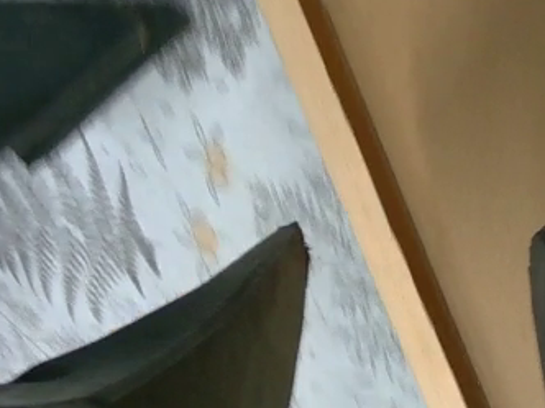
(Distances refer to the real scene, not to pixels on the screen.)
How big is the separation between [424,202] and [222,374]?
0.417ft

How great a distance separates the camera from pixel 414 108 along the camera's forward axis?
0.641 feet

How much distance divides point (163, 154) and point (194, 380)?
0.22 meters

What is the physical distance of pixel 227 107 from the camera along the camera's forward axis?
25.9 cm

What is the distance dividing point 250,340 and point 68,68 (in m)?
0.11

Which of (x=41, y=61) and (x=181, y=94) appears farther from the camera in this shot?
(x=181, y=94)

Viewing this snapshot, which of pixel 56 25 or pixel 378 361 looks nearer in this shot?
pixel 56 25

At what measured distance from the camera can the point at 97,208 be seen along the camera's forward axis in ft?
1.10

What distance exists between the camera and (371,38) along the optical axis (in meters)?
0.20

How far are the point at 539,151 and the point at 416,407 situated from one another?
4.50 inches

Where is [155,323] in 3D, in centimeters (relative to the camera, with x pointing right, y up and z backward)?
(-1.4, -1.5, -9.8)

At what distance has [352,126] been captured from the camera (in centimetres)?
20.6

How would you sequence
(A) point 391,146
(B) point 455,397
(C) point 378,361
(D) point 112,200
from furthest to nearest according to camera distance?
(D) point 112,200, (C) point 378,361, (B) point 455,397, (A) point 391,146

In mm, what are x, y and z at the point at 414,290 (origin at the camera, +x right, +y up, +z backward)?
(43, -26, -214)

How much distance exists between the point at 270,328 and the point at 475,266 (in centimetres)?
10.6

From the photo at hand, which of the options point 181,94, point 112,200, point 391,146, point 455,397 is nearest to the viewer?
point 391,146

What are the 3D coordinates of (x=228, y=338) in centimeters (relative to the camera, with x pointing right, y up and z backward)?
(-0.5, -1.7, -9.3)

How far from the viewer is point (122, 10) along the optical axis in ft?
0.59

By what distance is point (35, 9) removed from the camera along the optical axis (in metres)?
0.18

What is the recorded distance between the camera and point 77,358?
8.9cm

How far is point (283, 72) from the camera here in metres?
0.24

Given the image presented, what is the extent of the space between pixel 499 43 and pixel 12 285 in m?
0.32

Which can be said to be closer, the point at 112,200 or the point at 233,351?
the point at 233,351
